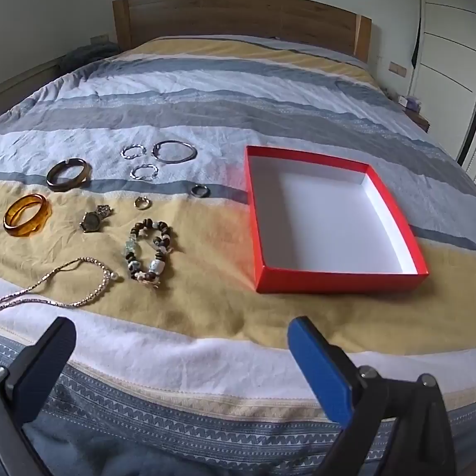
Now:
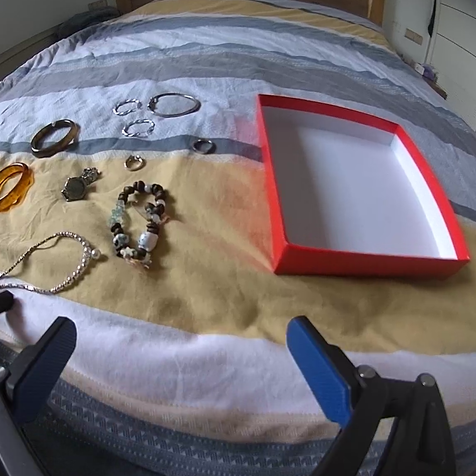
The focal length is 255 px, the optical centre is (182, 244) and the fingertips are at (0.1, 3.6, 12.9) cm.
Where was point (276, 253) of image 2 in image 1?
[257, 275]
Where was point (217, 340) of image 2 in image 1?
[213, 342]
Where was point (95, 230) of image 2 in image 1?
[111, 257]
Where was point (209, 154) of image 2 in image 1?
[204, 198]
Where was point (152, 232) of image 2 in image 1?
[160, 260]
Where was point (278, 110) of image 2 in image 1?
[263, 158]
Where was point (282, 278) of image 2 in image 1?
[263, 295]
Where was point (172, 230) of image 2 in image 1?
[176, 259]
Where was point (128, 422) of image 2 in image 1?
[142, 407]
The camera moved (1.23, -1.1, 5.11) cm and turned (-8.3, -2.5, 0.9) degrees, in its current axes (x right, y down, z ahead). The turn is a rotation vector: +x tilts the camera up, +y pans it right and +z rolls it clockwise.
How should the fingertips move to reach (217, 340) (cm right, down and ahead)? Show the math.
Same point in image 1: (213, 342)
Lens distortion: small
Corrected for the turn = (213, 342) rotated by (8.3, 2.5, -0.9) degrees = (224, 301)
Parallax in y = 301 − 340 = -39 px
Pixels from centre = 301 − 244 = 57 px
Depth = (focal length × move down − pixels from centre × move ahead) / parallax = (255 × (-1.1) − 57 × 5.11) / (-39) = (-280.5 − 291.27) / (-39) = -571.77 / (-39) = 14.7 cm
Right of the camera ≈ 2.1 cm
Down from the camera ≈ 5.8 cm
Offset = (right, down, depth) − fingertips = (2.1, 5.8, 14.7) − (0.1, 3.6, 12.9) = (2.0, 2.2, 1.8) cm
Between the fingers? no
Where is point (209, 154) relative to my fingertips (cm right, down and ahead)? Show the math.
Same point in image 1: (204, 198)
Lens distortion: small
Corrected for the turn = (204, 198) rotated by (8.3, 2.5, -0.9) degrees = (215, 158)
Parallax in x = 215 − 209 = 6 px, too small to triangulate
Depth by eye ≈ 24.1 cm
Right of the camera ≈ 2.7 cm
Down from the camera ≈ -8.9 cm
Offset = (right, down, depth) − fingertips = (2.7, -8.9, 24.1) − (0.1, 3.6, 12.9) = (2.6, -12.5, 11.2) cm
Between the fingers? no
